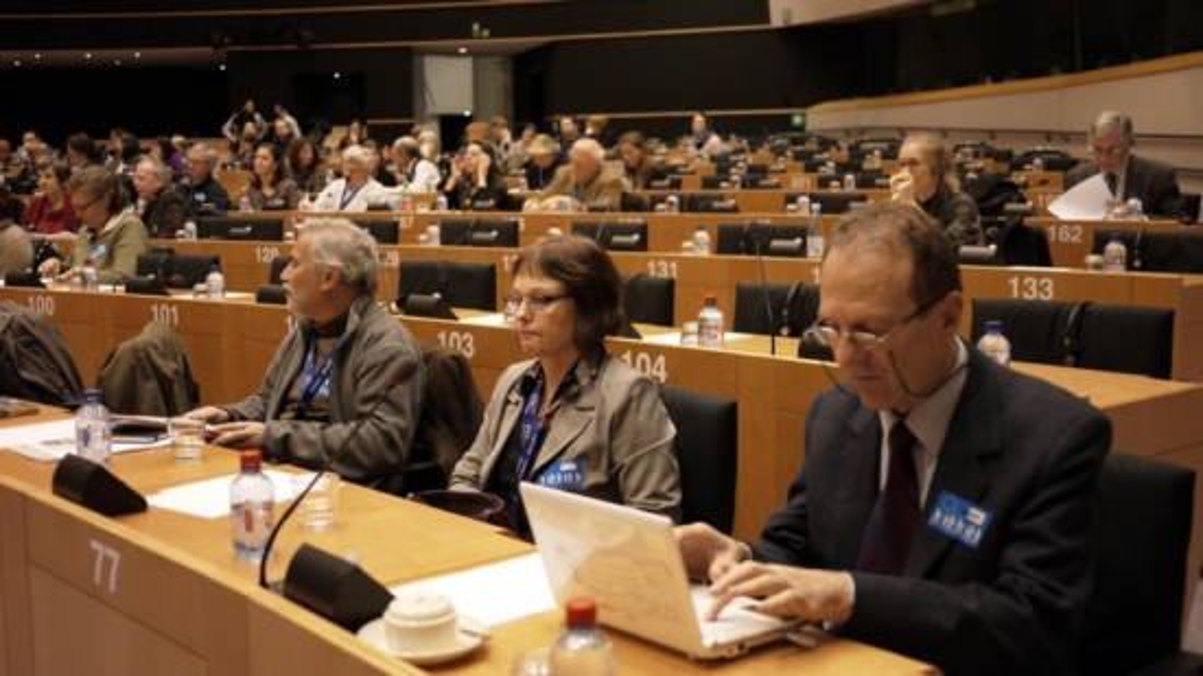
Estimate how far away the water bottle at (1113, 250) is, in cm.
592.2
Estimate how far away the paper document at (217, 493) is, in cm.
298.6
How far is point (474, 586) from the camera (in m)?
2.219
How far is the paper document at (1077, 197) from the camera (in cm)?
780.9
